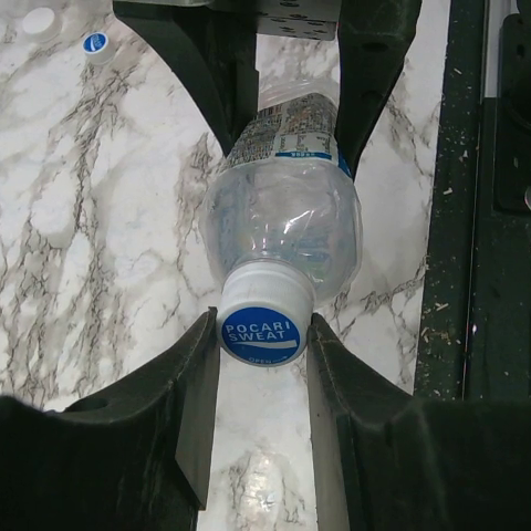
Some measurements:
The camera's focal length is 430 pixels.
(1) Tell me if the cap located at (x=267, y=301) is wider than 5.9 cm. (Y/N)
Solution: N
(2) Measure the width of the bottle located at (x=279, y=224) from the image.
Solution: 5.9 cm
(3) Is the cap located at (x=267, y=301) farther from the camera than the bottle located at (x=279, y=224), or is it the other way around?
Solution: the bottle
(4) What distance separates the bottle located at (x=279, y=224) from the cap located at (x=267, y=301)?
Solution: 3.3 cm
